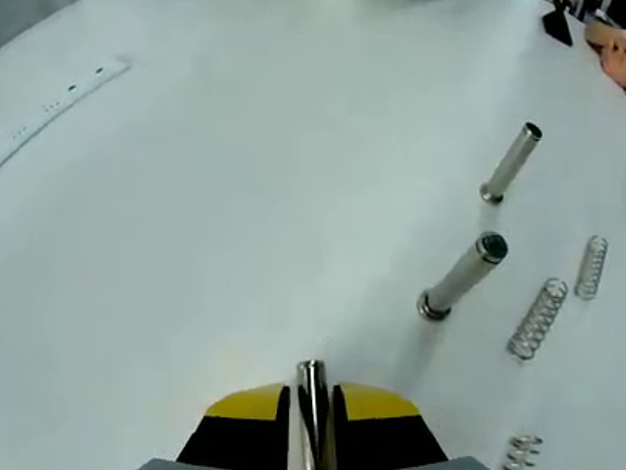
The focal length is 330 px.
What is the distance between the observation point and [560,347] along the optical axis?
13.7 centimetres

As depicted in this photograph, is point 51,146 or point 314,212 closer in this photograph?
point 314,212

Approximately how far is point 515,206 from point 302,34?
265 millimetres

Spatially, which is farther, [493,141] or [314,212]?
[493,141]

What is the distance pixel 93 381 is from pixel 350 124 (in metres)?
0.218

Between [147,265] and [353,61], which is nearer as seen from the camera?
[147,265]

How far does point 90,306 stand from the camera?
0.448 feet

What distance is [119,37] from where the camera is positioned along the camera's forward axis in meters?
0.316

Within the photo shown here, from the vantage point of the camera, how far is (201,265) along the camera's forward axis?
0.154 metres

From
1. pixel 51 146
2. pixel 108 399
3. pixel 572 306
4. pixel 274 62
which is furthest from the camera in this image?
pixel 274 62

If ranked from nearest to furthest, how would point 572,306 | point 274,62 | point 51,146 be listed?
point 572,306 < point 51,146 < point 274,62

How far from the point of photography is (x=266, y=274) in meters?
0.153

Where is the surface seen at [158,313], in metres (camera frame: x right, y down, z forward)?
(-0.073, 0.037, 0.139)

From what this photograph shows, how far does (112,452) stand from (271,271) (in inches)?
4.63

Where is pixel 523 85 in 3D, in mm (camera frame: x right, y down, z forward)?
(242, -172, 290)

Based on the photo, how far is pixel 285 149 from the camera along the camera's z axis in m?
0.199

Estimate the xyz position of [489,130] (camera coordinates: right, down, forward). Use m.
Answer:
(0.144, -0.085, 0.229)

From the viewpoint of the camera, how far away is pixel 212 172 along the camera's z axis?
18.7 centimetres

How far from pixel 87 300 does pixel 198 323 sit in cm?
6.5

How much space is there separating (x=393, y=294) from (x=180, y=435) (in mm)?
116

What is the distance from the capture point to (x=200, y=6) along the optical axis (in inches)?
14.23

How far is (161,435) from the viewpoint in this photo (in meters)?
0.109

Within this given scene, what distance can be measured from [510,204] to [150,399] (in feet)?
0.762
